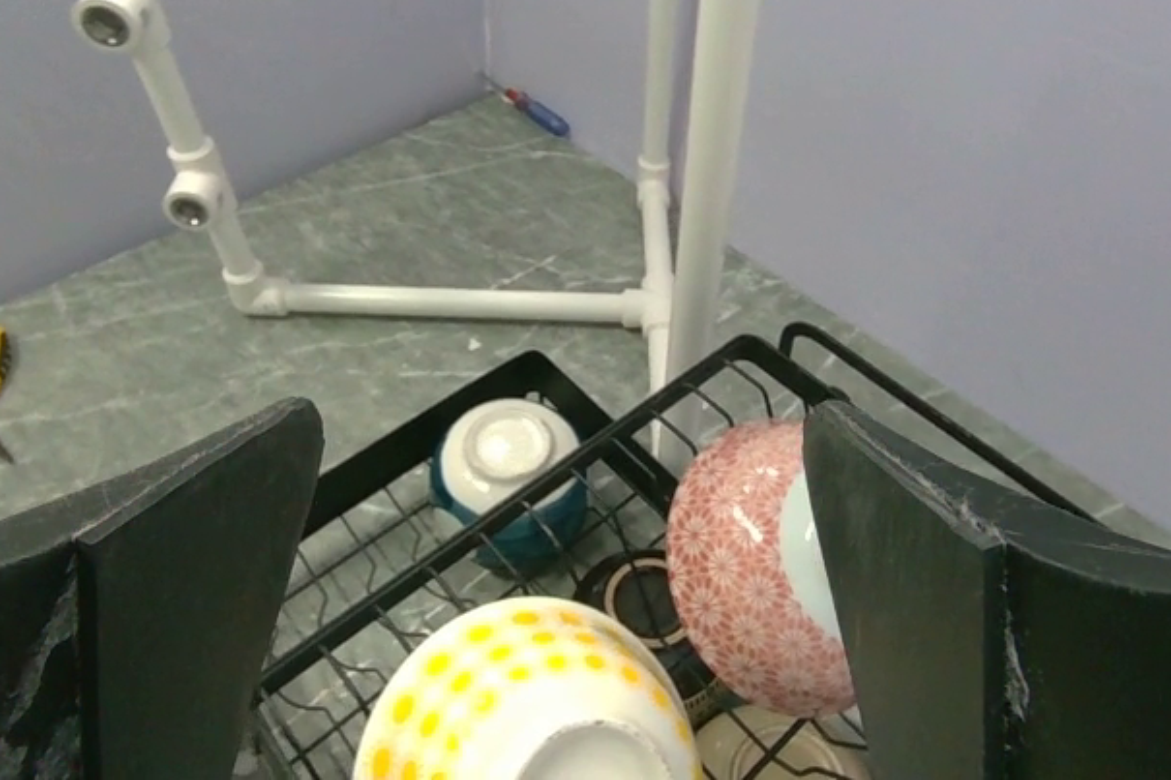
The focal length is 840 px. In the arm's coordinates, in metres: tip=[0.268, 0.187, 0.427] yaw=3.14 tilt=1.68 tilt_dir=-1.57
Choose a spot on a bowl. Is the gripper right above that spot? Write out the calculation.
Bowl: pixel (746, 558)
Going straight down, the gripper lands at: (566, 715)
Gap right in the picture ≈ 0.062 m
Gap up in the picture ≈ 0.060 m
Picture right, in the arm's axes = (cos(yaw), sin(yaw)) = (cos(3.14), sin(3.14)) = (-1.000, 0.002)
Picture up, in the arm's axes = (-sin(yaw), cos(yaw)) = (-0.002, -1.000)
Move = gap right × picture right + gap up × picture up = 0.062 × (-1.000, 0.002) + 0.060 × (-0.002, -1.000) = (-0.062, -0.060) m
New position = tip + move = (0.268, 0.187) + (-0.062, -0.060) = (0.206, 0.127) m
Length of the move = √((-0.062)² + (-0.060)²) = 0.086 m
Lined up (within 0.02 m)? 0.086 ≥ 0.02, so no
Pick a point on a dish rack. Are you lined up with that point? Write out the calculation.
Dish rack: pixel (399, 581)
Going straight down, the gripper lands at: (566, 715)
Gap right in the picture ≈ -0.065 m
Gap up in the picture ≈ 0.066 m
Picture right, in the arm's axes = (cos(yaw), sin(yaw)) = (cos(3.14), sin(3.14)) = (-1.000, 0.002)
Picture up, in the arm's axes = (-sin(yaw), cos(yaw)) = (-0.002, -1.000)
Move = gap right × picture right + gap up × picture up = -0.065 × (-1.000, 0.002) + 0.066 × (-0.002, -1.000) = (0.065, -0.066) m
New position = tip + move = (0.268, 0.187) + (0.065, -0.066) = (0.333, 0.121) m
Length of the move = √(0.065² + (-0.066)²) = 0.093 m
Lined up (within 0.02 m)? 0.093 ≥ 0.02, so no
